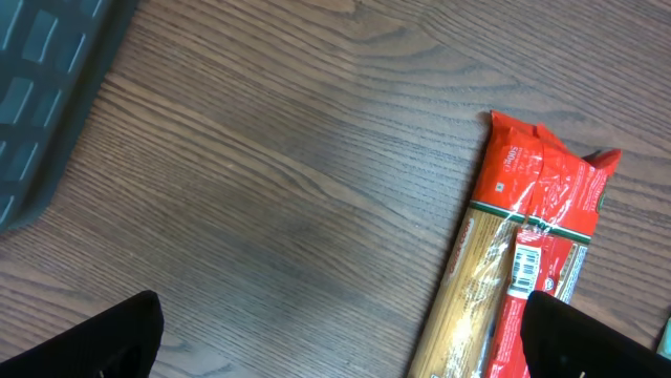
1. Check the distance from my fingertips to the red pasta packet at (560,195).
0.188 m
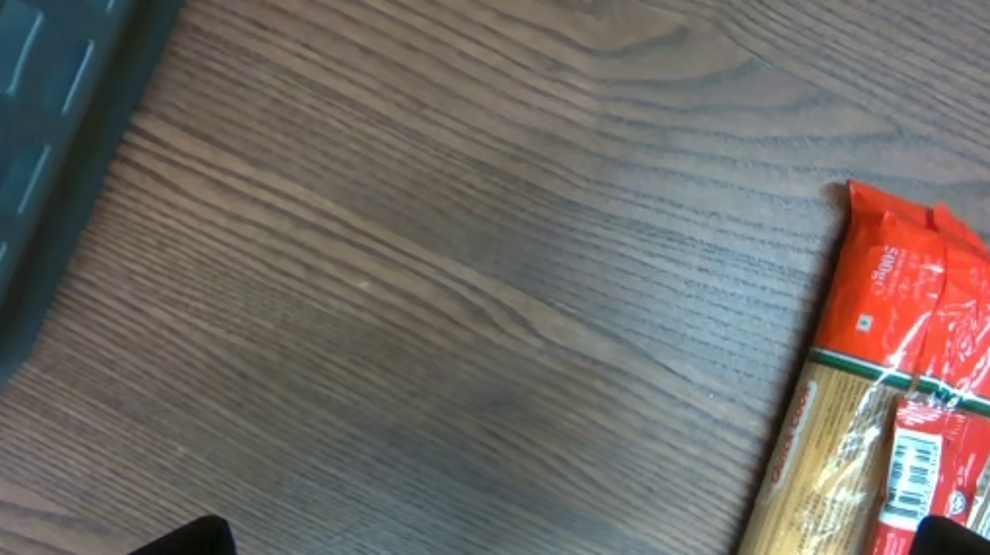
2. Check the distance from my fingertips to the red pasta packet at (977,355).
0.187 m
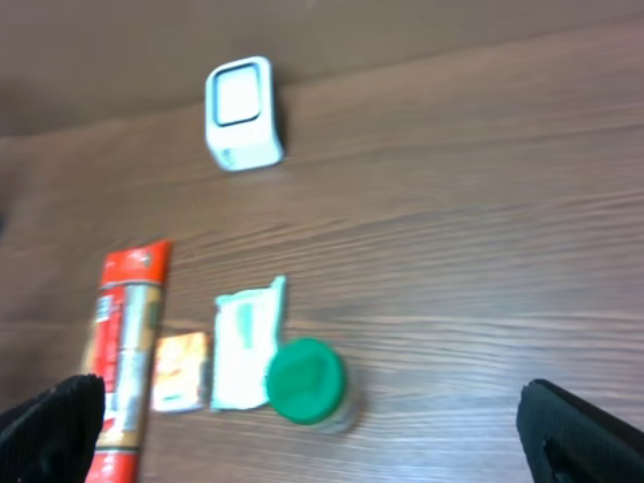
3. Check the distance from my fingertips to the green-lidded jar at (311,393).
0.255 m
